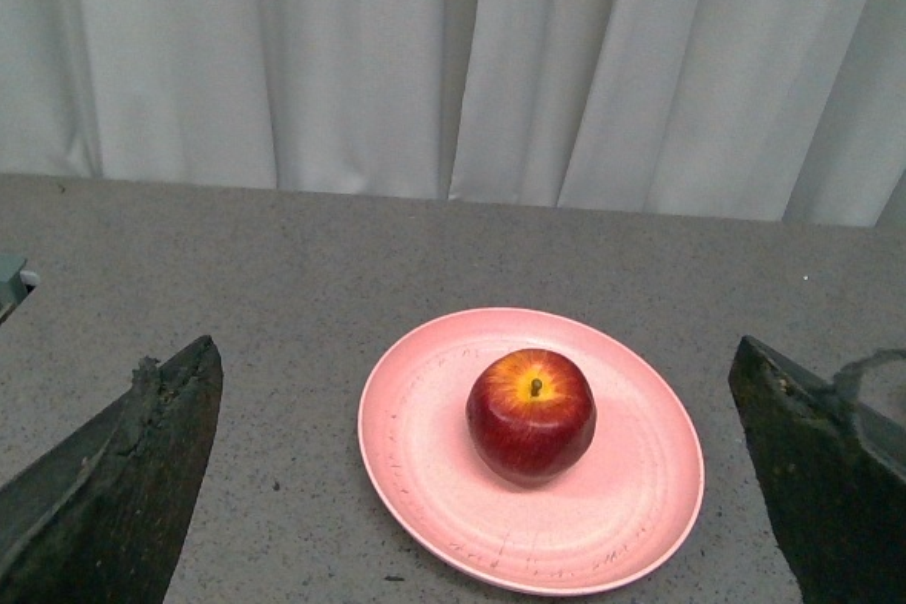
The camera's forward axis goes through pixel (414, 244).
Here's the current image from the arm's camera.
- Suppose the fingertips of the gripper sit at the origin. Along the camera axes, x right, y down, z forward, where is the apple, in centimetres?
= (6.0, 8.3, 25.9)
